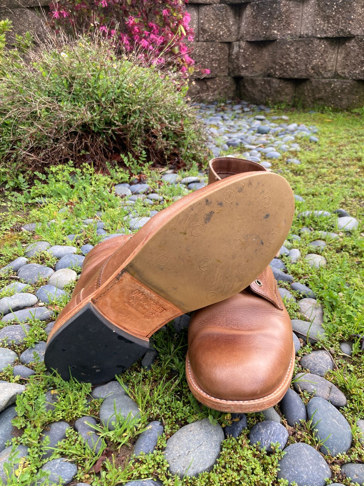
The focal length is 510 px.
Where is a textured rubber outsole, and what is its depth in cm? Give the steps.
Pixel: (176, 273)
Edge pixels: (48, 368), (287, 183)
Size in pixels = √((287 - 48)² + (368 - 183)²) = 302 px
Physical size ≈ 27.9 cm
Depth = focal length × physical size / size in pixels = 510 × 27.9 / 302 = 47.1 cm
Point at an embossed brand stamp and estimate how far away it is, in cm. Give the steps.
Pixel: (143, 303)
Edge pixels: (129, 296), (160, 313)
Size in pixels = √((160 - 129)² + (313 - 296)²) = 35 px
Physical size ≈ 3.4 cm
Depth = focal length × physical size / size in pixels = 510 × 3.4 / 35 = 49.5 cm
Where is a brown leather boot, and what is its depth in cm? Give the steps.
Pixel: (240, 340)
Edge pixels: (240, 159), (240, 412)
Size in pixels = 412 - 159 = 253 px
Physical size ≈ 24.6 cm
Depth = focal length × physical size / size in pixels = 510 × 24.6 / 253 = 49.6 cm
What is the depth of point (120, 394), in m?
0.520
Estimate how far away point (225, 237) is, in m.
0.463
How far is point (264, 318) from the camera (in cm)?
52.7
